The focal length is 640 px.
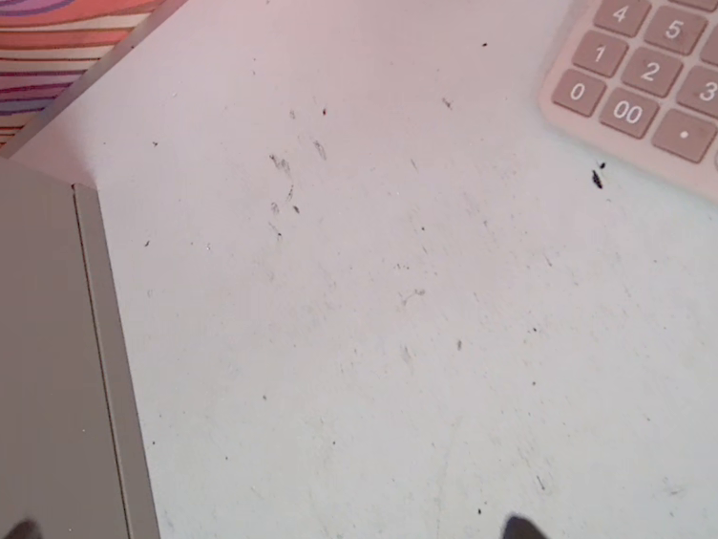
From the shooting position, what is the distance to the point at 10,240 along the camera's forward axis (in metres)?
0.352

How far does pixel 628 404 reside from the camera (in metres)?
0.275

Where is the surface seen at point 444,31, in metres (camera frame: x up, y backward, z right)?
(0.119, -0.337, 0.042)

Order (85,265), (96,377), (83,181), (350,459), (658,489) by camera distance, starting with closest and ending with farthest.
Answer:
(658,489) → (350,459) → (96,377) → (85,265) → (83,181)

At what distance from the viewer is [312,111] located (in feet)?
1.203

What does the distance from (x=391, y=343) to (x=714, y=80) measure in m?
0.168

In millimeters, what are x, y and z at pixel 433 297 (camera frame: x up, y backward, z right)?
(-11, -316, 32)

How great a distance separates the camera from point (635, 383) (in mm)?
276

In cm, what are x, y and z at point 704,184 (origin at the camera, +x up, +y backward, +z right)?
(3.2, -26.5, 12.8)

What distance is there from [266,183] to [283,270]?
0.051m

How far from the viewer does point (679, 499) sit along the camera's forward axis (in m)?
0.265

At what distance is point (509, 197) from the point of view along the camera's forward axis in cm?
30.8

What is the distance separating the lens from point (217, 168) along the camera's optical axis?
1.283ft

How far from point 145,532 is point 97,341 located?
0.347 feet

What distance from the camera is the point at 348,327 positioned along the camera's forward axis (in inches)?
13.13

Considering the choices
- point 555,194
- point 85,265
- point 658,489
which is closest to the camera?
point 658,489

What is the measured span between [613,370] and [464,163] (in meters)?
0.106

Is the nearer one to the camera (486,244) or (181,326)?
(486,244)

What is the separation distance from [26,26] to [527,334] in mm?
409

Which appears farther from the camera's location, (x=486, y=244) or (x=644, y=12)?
(x=486, y=244)

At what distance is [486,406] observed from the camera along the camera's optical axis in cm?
29.8

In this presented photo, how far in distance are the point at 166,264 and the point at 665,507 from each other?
0.916 feet
